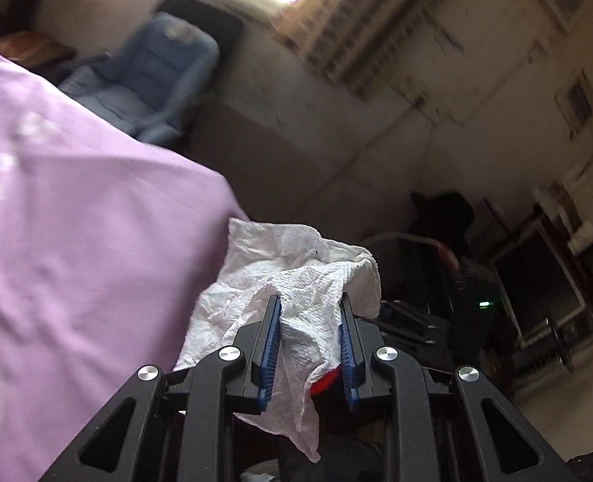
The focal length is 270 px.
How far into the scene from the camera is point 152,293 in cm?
18.8

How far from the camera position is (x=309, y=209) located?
3.944 ft

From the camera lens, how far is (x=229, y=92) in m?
0.900

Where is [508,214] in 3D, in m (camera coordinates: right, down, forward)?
(1.030, -0.125, 1.021)

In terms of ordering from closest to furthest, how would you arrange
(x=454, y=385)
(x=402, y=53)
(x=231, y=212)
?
(x=454, y=385) → (x=231, y=212) → (x=402, y=53)

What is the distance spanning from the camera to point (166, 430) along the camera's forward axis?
5.5 centimetres

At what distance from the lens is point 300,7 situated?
58.5 cm

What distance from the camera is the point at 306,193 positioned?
115.2cm

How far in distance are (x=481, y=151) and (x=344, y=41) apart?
28.07 inches

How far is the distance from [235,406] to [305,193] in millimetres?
1118

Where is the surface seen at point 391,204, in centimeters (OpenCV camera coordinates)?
(41.0, -15.6, 111.6)

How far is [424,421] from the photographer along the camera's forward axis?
4.6 centimetres

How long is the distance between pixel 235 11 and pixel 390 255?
1.277 metres

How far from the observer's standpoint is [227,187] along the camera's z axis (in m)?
0.324

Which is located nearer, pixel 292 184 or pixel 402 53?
pixel 402 53

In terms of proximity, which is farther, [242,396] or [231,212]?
[231,212]

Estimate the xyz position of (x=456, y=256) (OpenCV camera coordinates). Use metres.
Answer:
(0.556, 0.057, 0.823)

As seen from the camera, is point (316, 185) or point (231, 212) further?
point (316, 185)

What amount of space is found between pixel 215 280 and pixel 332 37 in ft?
2.232

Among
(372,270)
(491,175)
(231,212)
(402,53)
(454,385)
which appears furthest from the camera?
(491,175)

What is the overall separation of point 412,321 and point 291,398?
18.8 centimetres

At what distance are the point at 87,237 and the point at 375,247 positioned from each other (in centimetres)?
124.1

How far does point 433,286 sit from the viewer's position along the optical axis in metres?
0.698
